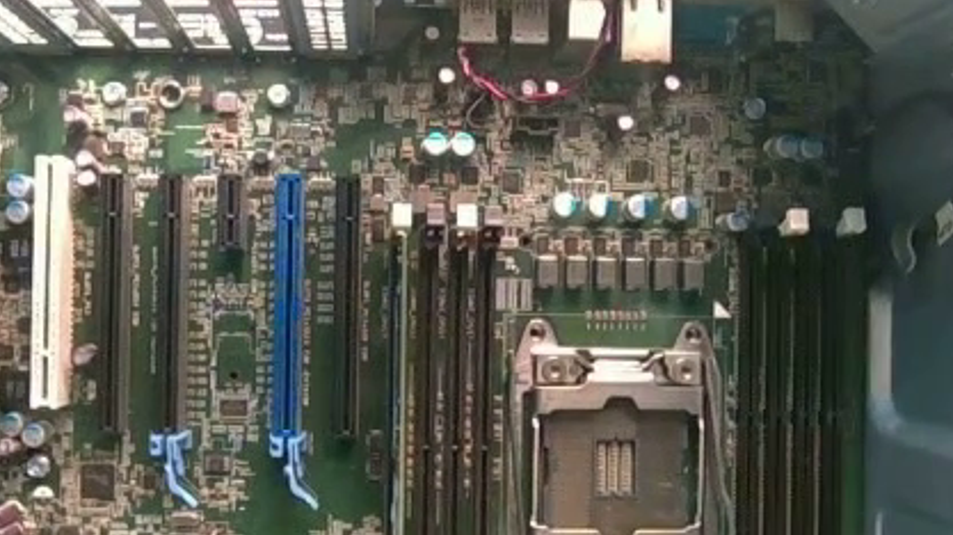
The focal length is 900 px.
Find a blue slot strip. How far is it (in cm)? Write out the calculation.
Pixel: (284, 437)
Endpoints: (280, 177), (295, 497)
Size in pixels = sqrt((295 - 280)^2 + (497 - 177)^2) = 320 px
Physical size ≈ 10.9 cm
Distance = focal length * physical size / size in pixels = 900 * 10.9 / 320 = 30.7 cm
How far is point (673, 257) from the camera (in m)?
0.321
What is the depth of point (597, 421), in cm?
31.9
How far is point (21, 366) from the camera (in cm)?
31.8
